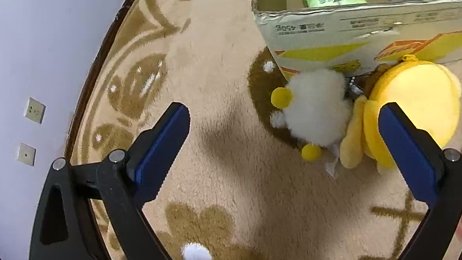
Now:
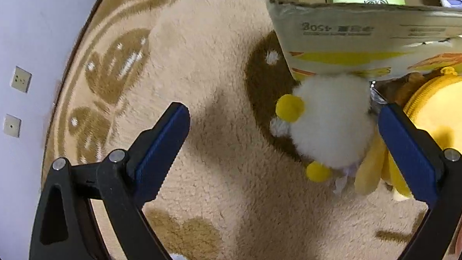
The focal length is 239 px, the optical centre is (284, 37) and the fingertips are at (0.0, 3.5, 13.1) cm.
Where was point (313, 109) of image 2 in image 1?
[299, 97]
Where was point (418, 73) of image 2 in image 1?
[386, 64]
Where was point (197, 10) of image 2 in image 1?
[206, 34]
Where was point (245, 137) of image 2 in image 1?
[250, 132]
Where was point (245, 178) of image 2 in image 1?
[252, 165]
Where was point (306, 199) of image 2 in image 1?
[305, 181]
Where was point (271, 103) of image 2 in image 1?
[269, 100]
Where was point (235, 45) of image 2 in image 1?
[239, 59]
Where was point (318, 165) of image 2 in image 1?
[310, 147]
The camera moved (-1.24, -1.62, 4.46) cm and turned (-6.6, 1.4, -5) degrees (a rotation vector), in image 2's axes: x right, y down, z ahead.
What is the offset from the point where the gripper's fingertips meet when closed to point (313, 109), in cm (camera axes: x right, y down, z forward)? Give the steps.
Match in image 1: (299, 97)
Lens distortion: small
With the camera's turn undone = (299, 97) rotated by (6.6, -1.4, 5) degrees = (289, 69)
Disparity in y = 69 - 109 = -40 px
Pixels from centre = 69 - 37 = 32 px
Depth = (focal length × move down - pixels from centre × move ahead) / disparity = (239 × (-1.62) - 32 × 4.46) / (-40) = (-387.18 - 142.72) / (-40) = -529.9 / (-40) = 13.2 cm
Right of the camera ≈ 1.7 cm
Down from the camera ≈ 4.1 cm
Offset = (right, down, depth) - fingertips = (1.7, 4.1, 13.2) - (0.0, 3.5, 13.1) = (1.7, 0.6, 0.1) cm
Between the fingers? yes
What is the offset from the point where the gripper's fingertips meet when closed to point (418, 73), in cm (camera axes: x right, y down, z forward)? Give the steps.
Match in image 1: (386, 64)
Lens distortion: too large to triangulate
Depth ≈ 14.0 cm
Right of the camera ≈ 8.9 cm
Down from the camera ≈ 2.4 cm
Offset = (right, down, depth) - fingertips = (8.9, 2.4, 14.0) - (0.0, 3.5, 13.1) = (8.9, -1.1, 0.9) cm
Between the fingers? no
